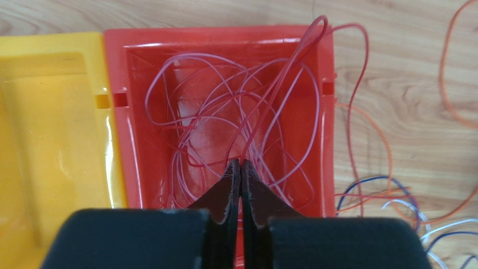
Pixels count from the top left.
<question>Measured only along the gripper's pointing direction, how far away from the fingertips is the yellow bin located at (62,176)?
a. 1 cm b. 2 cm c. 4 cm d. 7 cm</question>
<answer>b</answer>
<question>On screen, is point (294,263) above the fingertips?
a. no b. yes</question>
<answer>a</answer>
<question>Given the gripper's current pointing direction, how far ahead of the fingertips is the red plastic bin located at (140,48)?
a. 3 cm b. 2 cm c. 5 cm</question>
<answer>a</answer>
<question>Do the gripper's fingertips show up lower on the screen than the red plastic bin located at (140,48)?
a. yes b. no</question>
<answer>a</answer>
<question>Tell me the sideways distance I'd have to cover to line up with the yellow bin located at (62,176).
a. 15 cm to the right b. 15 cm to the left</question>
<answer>b</answer>
